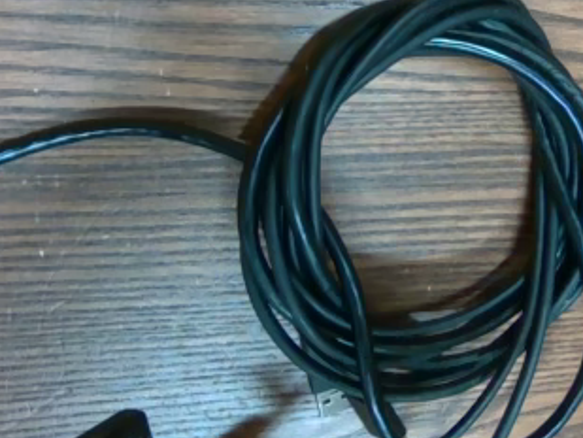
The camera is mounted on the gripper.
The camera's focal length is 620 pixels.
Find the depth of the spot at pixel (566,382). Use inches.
Roughly 8.2 inches.
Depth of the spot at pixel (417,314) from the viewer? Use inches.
Roughly 7.6 inches.
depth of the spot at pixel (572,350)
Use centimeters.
Roughly 20.3 centimeters.
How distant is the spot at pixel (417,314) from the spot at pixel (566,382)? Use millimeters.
Roughly 66 millimeters.
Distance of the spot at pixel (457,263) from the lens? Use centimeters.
Roughly 19.0 centimeters.
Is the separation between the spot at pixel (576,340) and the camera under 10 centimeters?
No.
